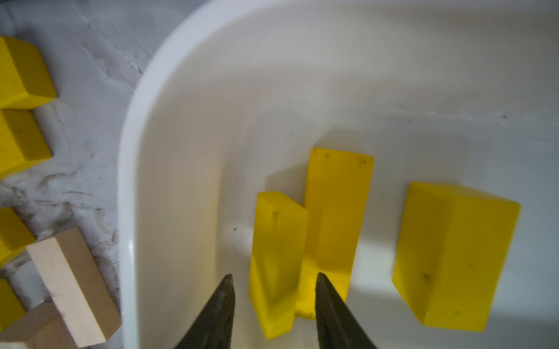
For a straight-on approach to the yellow block seen at (458, 222), what lateral and vertical repositioning does the gripper need first?
(1) right: 74 mm, down: 36 mm (2) right: 74 mm, up: 36 mm (3) left: 74 mm, up: 36 mm (4) left: 74 mm, down: 36 mm
(2)
Give me the range from the camera to the yellow block seen at (458, 222).
(1) 48 mm (2) 79 mm
(2)
